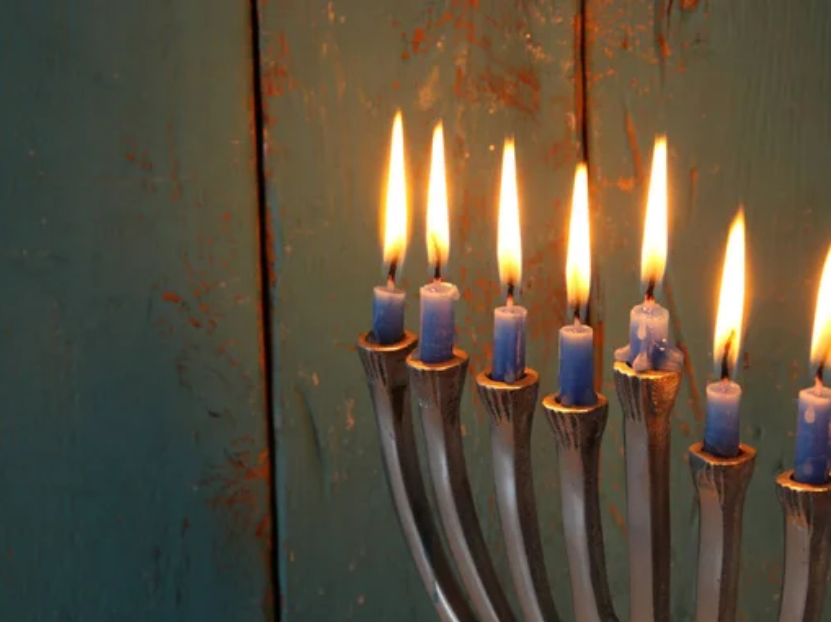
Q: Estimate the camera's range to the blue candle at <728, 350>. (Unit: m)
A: 0.434 metres
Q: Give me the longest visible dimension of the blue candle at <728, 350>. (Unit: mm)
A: 55 millimetres
